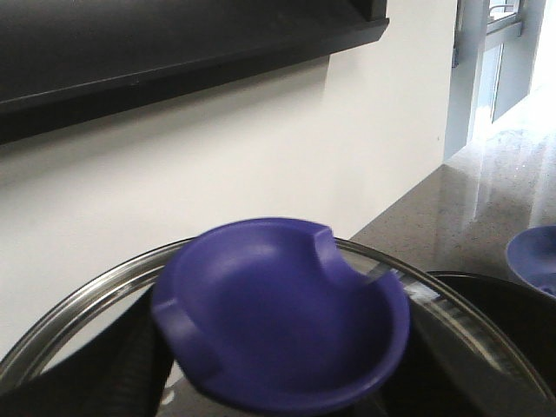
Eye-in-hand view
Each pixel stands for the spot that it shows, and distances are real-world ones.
Question: Measure point (62, 31) to point (294, 153), straight line. Roughly is fine. Tell me briefly.
Answer: The distance separating point (62, 31) and point (294, 153) is roughly 30 cm.

Question: Calculate the distance from point (347, 354) to point (261, 287). Roughly is fine. Tell me briefly.
Answer: The distance of point (347, 354) from point (261, 287) is about 3 cm.

Question: Tell me how far into the scene point (62, 31) sits, measured from the camera. Roughly is fine. Tell me briefly.
Answer: The distance between the lens and point (62, 31) is 25 cm.

Question: I want to know how far point (261, 287) is from the camera. Roughly is fine. Answer in a sentence.
Answer: The estimated depth of point (261, 287) from the camera is 11 cm.

Question: Which object lies further away from the lens, point (460, 309) or point (99, 381)? Answer in a sentence.
Answer: Looking at point (460, 309) and point (99, 381), the one further back is point (460, 309).

